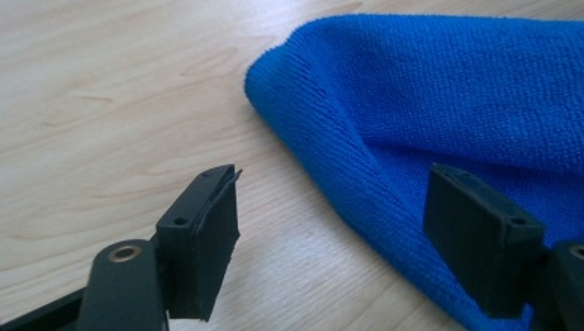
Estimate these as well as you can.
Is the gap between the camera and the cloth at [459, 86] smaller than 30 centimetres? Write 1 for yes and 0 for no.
1
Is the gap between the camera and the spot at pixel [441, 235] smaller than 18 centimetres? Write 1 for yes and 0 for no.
1
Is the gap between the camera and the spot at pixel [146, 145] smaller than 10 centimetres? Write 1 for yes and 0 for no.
0
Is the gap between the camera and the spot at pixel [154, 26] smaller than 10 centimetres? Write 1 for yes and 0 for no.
0
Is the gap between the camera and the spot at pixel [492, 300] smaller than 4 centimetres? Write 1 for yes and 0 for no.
0
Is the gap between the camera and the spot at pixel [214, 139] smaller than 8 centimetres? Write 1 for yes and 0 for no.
0
